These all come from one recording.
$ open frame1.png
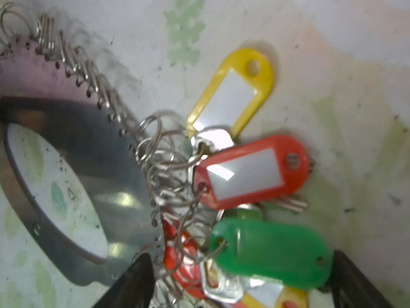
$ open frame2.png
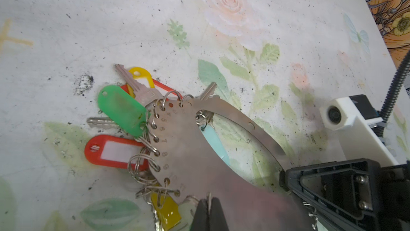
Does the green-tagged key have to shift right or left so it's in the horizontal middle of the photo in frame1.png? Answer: left
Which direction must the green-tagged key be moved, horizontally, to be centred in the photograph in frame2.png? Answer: right
